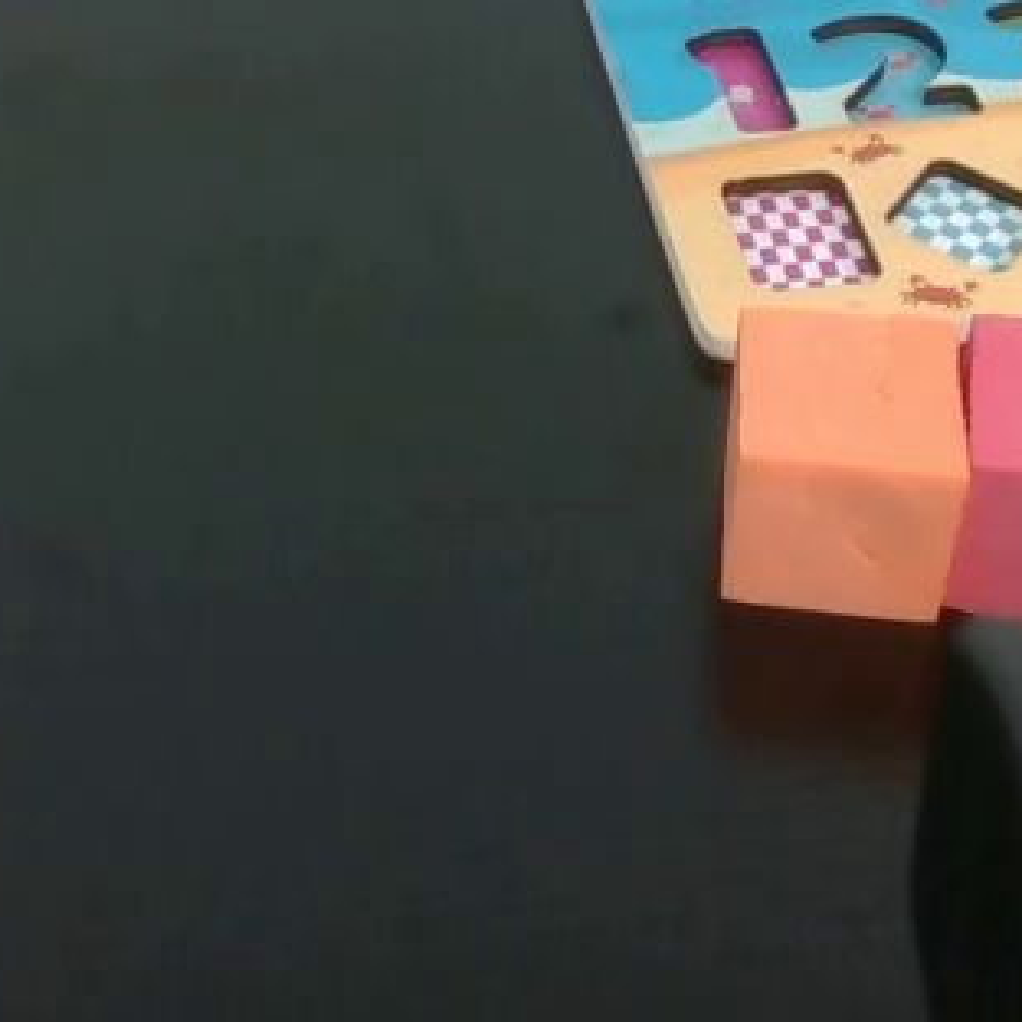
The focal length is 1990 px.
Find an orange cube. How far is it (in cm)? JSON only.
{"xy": [843, 456], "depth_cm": 32.6}
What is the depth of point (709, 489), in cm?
36.9
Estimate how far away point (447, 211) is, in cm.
43.4
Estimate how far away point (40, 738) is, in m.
0.329
